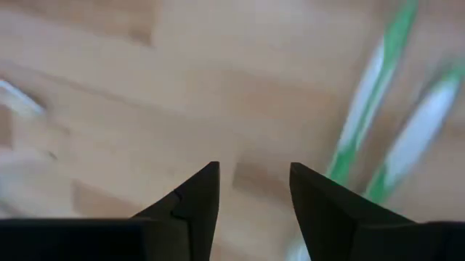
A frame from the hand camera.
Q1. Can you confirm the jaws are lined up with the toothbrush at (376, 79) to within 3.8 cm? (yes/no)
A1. No.

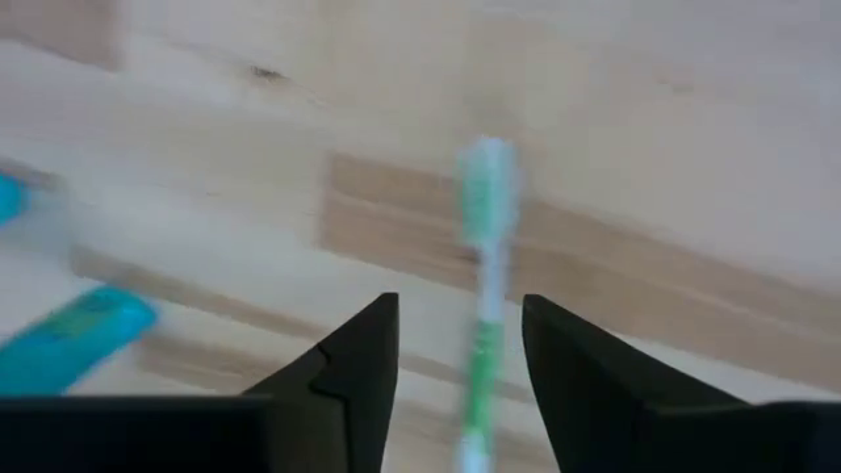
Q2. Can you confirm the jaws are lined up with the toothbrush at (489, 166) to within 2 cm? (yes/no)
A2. No.

